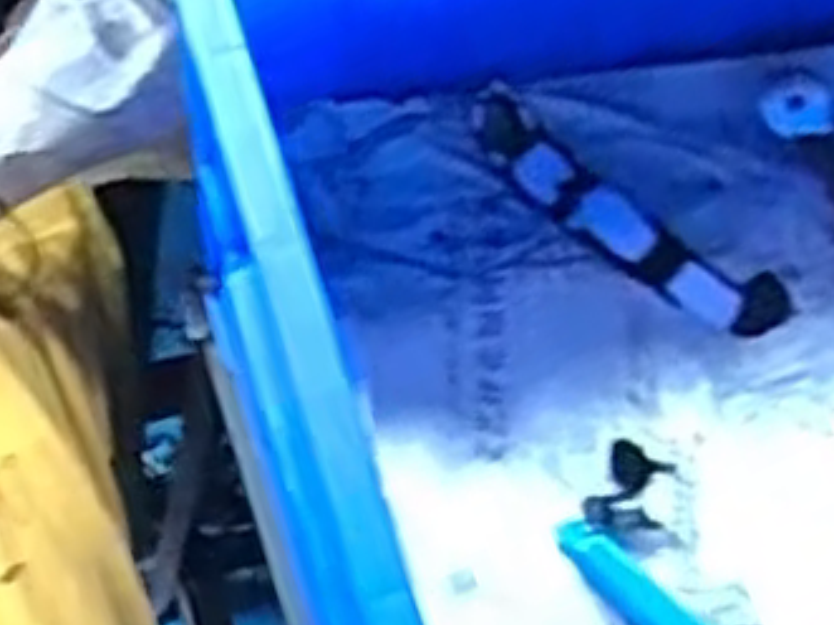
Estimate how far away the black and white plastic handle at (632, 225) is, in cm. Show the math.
Endpoints: (472, 118), (777, 328)
Real size ≈ 13.1 cm
Size in pixels = √((777 - 472)² + (328 - 118)²) = 370 px
Focal length ≈ 1640 px
Distance from the camera = focal length · real size / size in pixels = 1640 · 13.1 / 370 = 58.1 cm
